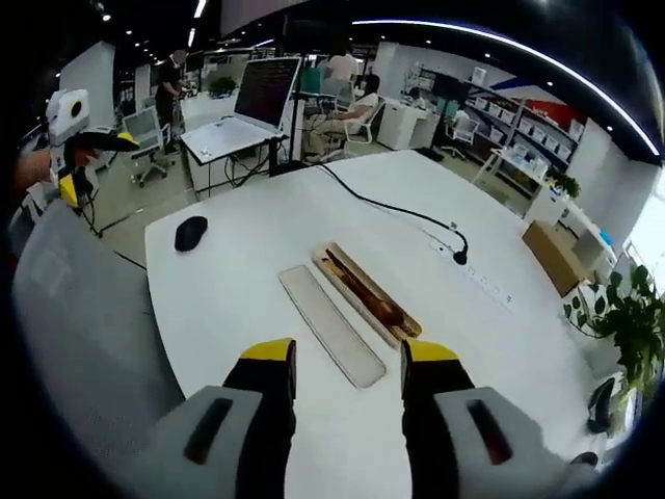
(1) Can you see whether the spot at pixel (384, 325) or the spot at pixel (241, 350) is farther from the camera?
Solution: The spot at pixel (384, 325).
(2) Can you see whether the spot at pixel (232, 231) or the spot at pixel (497, 137) is farther from the camera?
Solution: The spot at pixel (497, 137).
(3) Can you see whether the spot at pixel (459, 287) or the spot at pixel (198, 281) is farther from the camera?
Solution: The spot at pixel (459, 287).
